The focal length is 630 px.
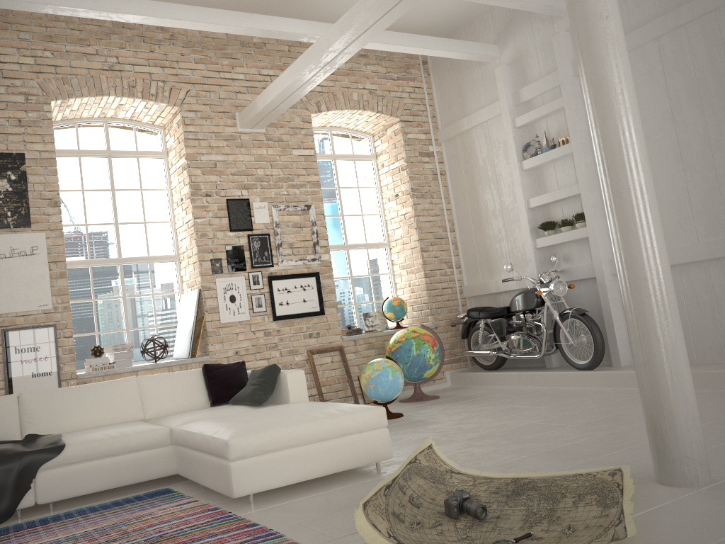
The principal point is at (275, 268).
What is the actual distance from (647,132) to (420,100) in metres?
3.26

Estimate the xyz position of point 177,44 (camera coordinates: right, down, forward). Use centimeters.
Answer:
(-116, -263, 743)

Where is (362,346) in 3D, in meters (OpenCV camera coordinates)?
(1.09, 0.98, 7.93)

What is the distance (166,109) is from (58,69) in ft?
4.11

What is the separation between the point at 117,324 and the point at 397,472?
4.82 m

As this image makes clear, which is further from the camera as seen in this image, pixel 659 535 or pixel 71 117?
pixel 71 117

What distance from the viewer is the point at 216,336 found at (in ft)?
23.3

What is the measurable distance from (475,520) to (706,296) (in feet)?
14.9

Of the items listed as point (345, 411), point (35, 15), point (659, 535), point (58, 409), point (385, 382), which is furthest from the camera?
point (35, 15)

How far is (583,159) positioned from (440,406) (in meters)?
3.12

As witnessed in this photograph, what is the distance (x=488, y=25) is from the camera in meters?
8.18

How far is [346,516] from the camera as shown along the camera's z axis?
128 inches

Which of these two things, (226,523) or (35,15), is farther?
(35,15)

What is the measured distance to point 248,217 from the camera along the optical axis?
7484mm

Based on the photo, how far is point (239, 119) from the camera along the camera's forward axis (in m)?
7.59

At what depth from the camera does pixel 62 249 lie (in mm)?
6501

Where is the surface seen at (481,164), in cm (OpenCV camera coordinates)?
(276, -139, 844)

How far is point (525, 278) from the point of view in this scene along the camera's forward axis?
7219 mm

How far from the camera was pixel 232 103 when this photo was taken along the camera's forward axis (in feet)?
25.1

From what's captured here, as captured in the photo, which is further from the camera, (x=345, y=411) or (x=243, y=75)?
(x=243, y=75)

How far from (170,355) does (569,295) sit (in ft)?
15.6

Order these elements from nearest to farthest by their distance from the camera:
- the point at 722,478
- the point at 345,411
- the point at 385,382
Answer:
1. the point at 722,478
2. the point at 345,411
3. the point at 385,382

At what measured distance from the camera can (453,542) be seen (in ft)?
8.83
